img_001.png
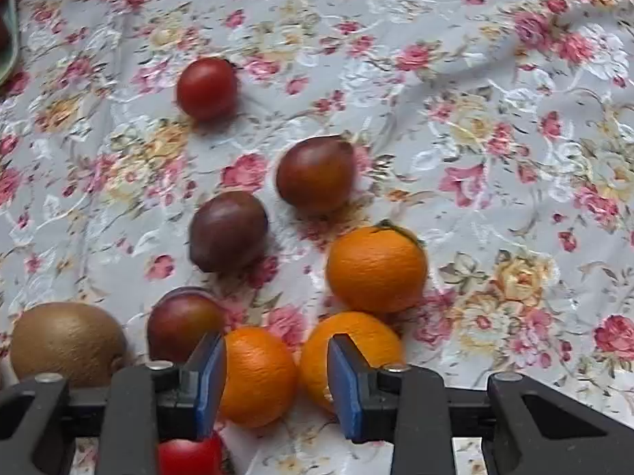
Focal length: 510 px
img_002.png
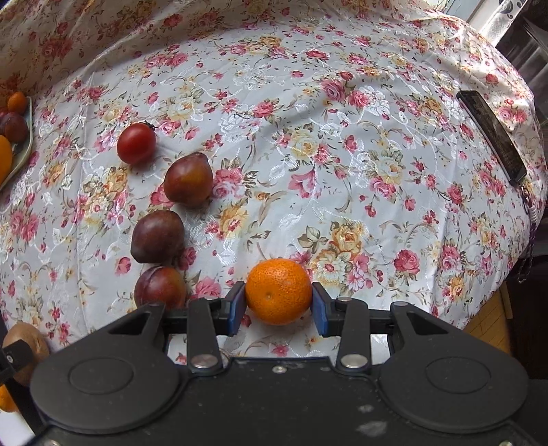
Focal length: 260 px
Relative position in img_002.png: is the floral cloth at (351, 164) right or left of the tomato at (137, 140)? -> right
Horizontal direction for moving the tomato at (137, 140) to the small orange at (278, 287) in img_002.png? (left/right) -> right
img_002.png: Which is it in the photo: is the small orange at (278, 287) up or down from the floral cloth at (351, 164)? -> down
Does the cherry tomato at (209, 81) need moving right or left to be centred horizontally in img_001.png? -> right
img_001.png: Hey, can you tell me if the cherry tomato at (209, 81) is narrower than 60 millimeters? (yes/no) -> yes
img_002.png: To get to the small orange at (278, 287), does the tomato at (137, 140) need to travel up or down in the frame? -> down
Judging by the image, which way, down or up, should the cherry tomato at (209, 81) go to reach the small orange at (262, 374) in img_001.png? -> down
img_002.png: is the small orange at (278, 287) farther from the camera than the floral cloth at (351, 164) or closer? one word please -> closer
